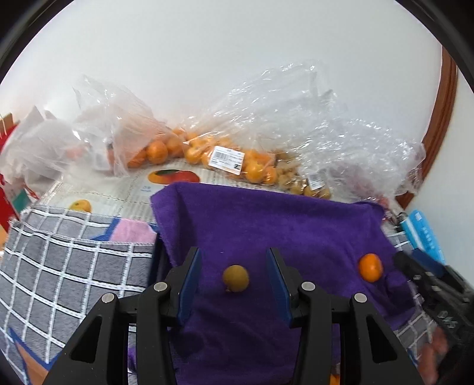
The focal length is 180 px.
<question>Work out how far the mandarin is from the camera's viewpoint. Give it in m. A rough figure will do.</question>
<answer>0.18 m.</answer>
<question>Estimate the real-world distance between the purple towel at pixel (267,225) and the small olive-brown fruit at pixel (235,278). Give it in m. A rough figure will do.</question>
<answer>0.10 m.</answer>
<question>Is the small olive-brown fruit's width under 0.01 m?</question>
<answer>Nope.</answer>
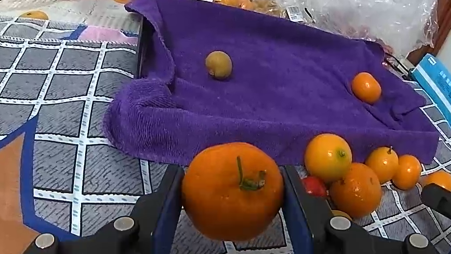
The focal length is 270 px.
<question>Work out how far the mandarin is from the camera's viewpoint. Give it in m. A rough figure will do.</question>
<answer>0.09 m.</answer>
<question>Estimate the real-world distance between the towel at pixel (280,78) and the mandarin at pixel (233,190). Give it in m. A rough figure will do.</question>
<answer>0.21 m.</answer>
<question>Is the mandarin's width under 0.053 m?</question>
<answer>Yep.</answer>
